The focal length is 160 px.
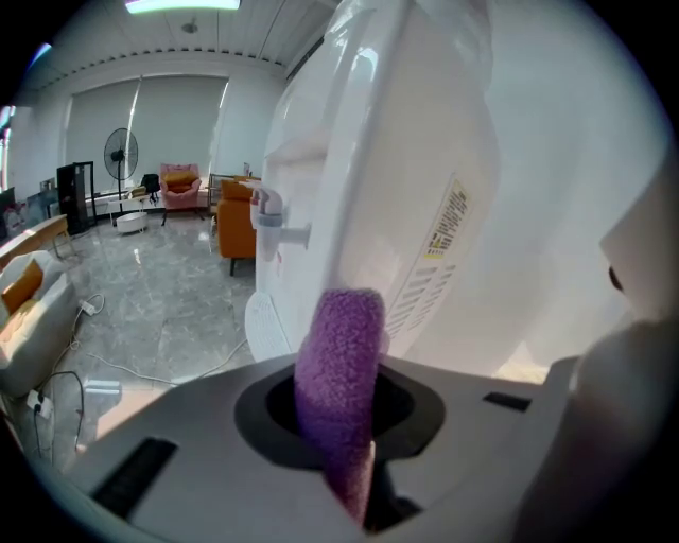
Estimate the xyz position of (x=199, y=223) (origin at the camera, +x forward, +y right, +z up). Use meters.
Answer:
(1.841, -2.009, 0.695)

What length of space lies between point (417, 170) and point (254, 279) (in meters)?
1.269

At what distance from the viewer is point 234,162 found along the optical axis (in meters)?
2.106

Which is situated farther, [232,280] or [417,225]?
[232,280]

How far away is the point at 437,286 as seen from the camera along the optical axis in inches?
8.18

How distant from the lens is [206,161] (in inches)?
74.28

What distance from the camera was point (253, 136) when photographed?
6.592ft

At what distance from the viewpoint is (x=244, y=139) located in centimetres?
197.8

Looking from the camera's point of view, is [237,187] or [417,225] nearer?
[417,225]

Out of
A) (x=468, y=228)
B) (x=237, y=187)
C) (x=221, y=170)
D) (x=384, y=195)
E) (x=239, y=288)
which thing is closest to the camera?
(x=384, y=195)

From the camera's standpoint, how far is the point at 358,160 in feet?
0.206

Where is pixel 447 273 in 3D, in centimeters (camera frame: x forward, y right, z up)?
(20.2, 15.4, -0.3)

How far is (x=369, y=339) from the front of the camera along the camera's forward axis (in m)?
0.060

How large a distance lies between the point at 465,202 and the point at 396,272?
112mm

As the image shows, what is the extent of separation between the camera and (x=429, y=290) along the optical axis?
19.3 centimetres

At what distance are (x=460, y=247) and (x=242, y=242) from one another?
120.3 cm

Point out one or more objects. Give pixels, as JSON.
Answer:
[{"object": "white water dispenser", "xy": [371, 180]}, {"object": "purple cloth", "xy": [342, 339]}]

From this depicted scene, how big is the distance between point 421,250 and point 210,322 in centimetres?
99.4
